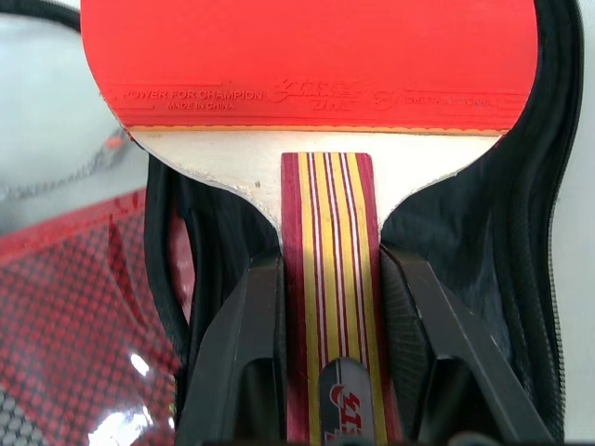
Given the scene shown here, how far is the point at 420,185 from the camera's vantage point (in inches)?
4.01

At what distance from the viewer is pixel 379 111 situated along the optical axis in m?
0.102

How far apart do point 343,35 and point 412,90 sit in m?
0.025

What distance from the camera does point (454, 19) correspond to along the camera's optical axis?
0.344 feet

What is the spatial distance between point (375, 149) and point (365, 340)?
0.051 m

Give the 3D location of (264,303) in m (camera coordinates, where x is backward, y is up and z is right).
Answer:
(-0.068, -0.015, -0.005)

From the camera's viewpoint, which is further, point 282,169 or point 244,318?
point 282,169

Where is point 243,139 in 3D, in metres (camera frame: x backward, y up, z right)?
(-0.099, 0.022, -0.013)

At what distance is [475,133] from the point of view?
105mm

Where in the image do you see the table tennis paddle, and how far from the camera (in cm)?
(307,56), 10.1 cm

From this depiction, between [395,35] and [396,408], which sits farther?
[395,35]

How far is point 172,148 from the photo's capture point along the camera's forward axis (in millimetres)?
98

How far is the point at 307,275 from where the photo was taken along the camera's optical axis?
8.3 cm

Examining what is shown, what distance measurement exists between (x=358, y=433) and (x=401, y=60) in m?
0.095

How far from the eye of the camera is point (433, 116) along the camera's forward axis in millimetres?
104

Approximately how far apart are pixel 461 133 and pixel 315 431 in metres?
0.087

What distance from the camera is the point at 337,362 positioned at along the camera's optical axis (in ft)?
0.254
